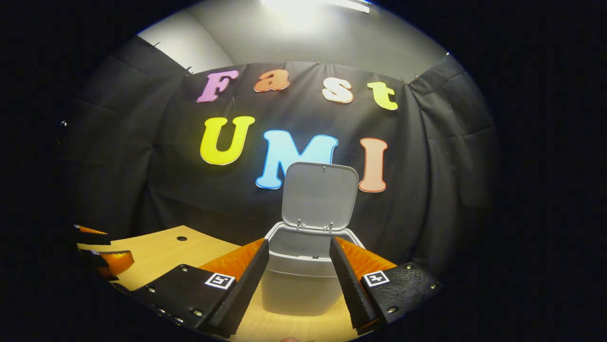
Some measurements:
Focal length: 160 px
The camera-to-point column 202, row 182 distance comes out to 646 mm.
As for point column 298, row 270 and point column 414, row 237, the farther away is point column 414, row 237.
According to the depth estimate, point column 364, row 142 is 663 mm from the camera.
